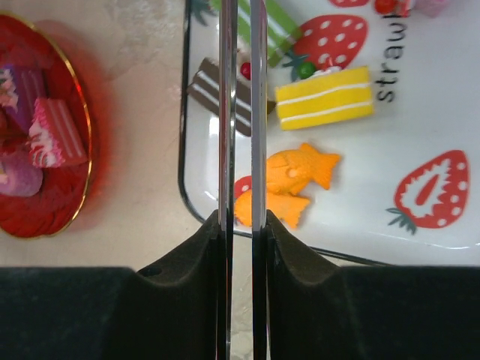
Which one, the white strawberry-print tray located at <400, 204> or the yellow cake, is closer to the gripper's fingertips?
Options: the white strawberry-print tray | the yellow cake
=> the yellow cake
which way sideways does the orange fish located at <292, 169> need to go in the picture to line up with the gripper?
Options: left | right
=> left
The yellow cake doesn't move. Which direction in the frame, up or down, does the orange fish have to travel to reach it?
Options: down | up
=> up
